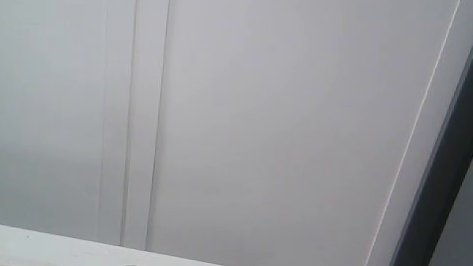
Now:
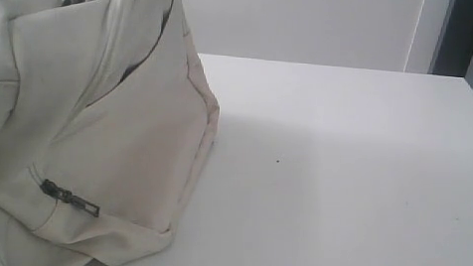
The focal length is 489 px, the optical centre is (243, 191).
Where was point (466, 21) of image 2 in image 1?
[433, 209]
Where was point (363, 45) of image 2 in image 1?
[336, 217]
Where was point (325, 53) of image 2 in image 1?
[299, 220]
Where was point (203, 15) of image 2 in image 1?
[185, 177]
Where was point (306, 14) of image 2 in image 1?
[283, 186]
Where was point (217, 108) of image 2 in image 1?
out of view
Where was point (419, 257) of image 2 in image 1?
out of view
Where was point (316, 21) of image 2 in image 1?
[292, 192]
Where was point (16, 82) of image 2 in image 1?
out of view
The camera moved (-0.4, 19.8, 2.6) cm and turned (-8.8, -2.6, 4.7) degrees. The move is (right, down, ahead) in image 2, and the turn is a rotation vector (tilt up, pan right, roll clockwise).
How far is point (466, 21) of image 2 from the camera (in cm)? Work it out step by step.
Match in image 1: (433, 209)
Lens distortion: small
Corrected for the turn = (433, 209) rotated by (8.8, 2.6, -4.7) degrees = (459, 116)
Disparity in y = 116 - 21 = 95 px
Pixels from centre = 116 - 191 = -75 px
Depth = (focal length × move down - pixels from centre × move ahead) / disparity = (489 × 19.8 - (-75) × 2.6) / 95 = (9682.2 - (-195)) / 95 = 9877.2 / 95 = 104.0 cm
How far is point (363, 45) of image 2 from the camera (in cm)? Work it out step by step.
Match in image 1: (336, 217)
Lens distortion: small
Corrected for the turn = (336, 217) rotated by (8.8, 2.6, -4.7) degrees = (358, 133)
Disparity in y = 133 - 45 = 88 px
Pixels from centre = 133 - 191 = -58 px
Depth = (focal length × move down - pixels from centre × move ahead) / disparity = (489 × 19.8 - (-58) × 2.6) / 88 = (9682.2 - (-150.8)) / 88 = 9833 / 88 = 111.7 cm
